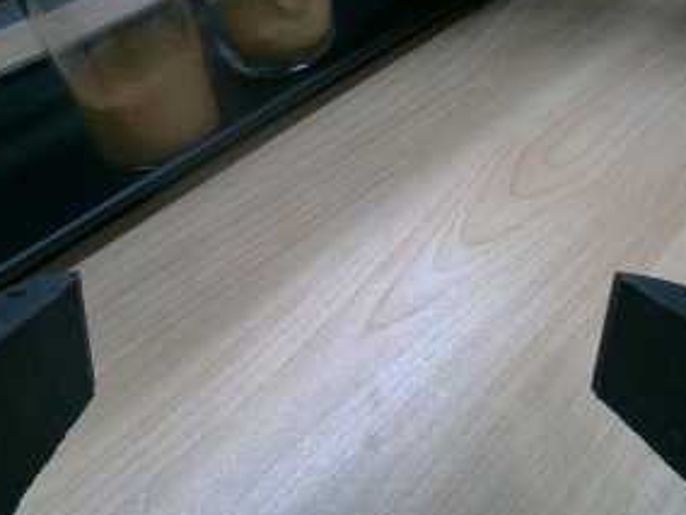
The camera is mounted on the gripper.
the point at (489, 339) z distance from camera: 177 millimeters
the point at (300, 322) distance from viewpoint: 187 millimeters
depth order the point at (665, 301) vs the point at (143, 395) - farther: the point at (143, 395)
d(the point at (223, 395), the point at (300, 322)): 38 millimeters
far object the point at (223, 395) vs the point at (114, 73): the point at (114, 73)
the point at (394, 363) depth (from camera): 173 millimeters
